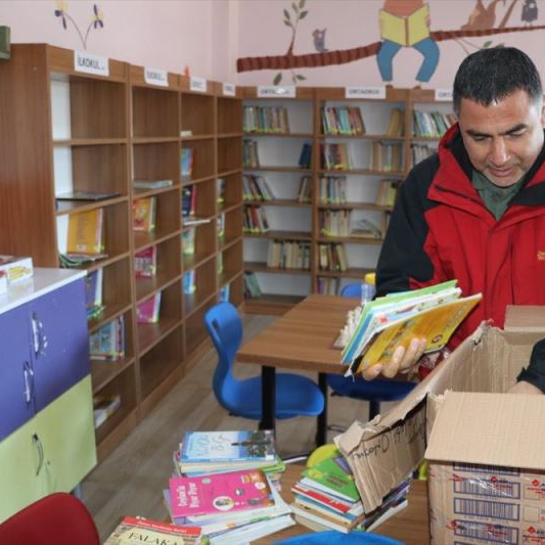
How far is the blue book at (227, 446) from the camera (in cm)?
172.5
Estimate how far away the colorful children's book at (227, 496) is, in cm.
155.5
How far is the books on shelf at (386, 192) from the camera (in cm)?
641.0
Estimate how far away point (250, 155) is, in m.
6.57
